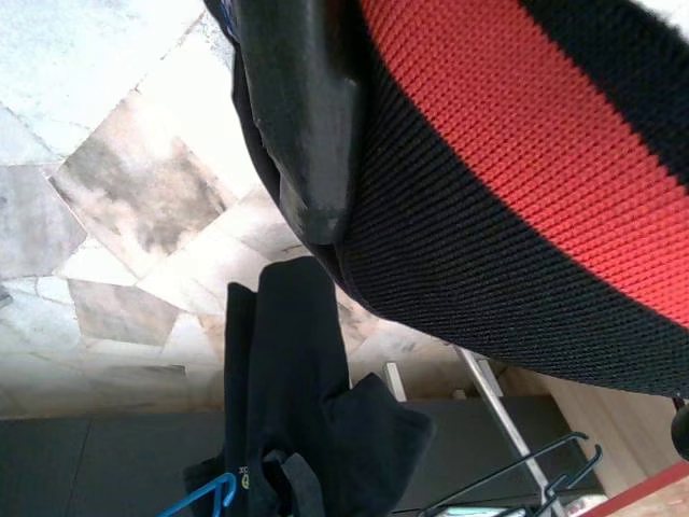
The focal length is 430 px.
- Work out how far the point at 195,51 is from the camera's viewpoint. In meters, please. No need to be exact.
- approximately 0.76 meters
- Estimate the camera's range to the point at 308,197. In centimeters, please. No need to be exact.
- approximately 8 centimeters
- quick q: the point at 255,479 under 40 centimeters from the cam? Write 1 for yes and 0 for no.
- 0
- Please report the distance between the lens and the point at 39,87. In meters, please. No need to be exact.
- approximately 0.76 meters
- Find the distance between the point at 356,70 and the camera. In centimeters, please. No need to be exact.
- approximately 6 centimeters
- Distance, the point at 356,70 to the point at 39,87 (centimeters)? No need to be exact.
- approximately 94 centimeters
